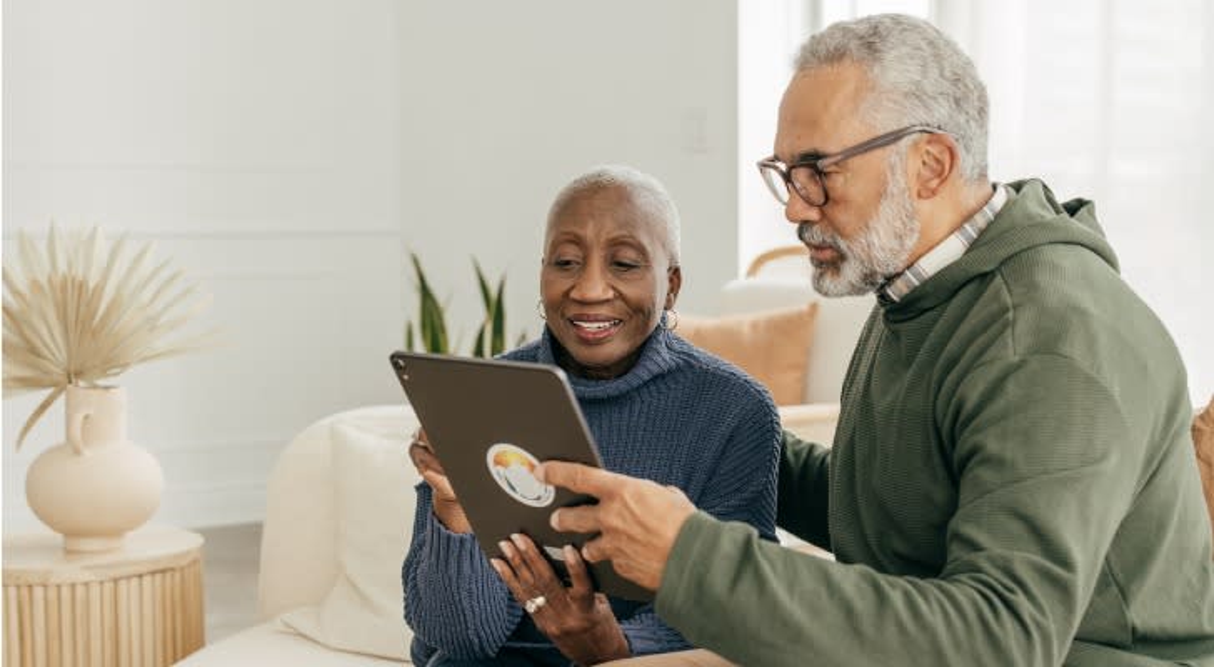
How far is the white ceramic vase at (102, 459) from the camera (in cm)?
275.6
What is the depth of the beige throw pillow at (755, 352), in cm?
328.9
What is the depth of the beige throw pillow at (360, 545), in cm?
242.0
